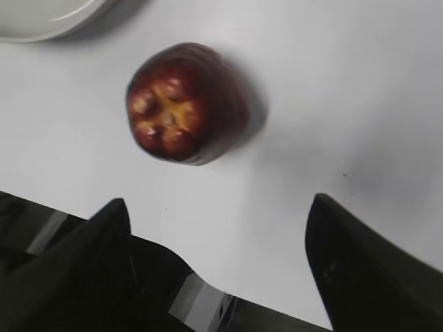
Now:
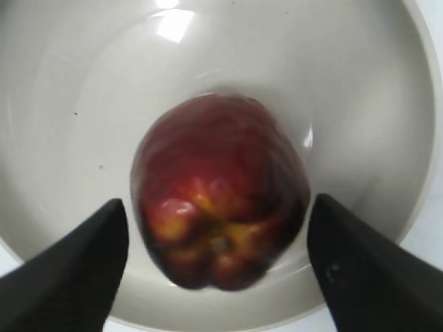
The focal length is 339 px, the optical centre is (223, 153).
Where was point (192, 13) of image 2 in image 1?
out of view
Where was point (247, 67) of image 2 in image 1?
out of view
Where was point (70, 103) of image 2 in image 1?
out of view
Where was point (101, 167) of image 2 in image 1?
out of view
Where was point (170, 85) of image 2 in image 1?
out of view
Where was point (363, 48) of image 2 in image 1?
out of view
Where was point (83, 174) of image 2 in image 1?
out of view
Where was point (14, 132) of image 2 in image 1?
out of view
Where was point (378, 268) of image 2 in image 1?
on the gripper
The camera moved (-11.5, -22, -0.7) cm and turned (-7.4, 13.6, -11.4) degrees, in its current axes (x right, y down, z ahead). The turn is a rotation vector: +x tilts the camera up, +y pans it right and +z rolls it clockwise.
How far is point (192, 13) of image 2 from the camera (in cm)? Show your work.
In image 1: out of view, so can't triangulate
Estimated depth ≈ 13.8 cm
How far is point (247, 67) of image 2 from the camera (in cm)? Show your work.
In image 1: out of view, so can't triangulate
Estimated depth ≈ 14.7 cm
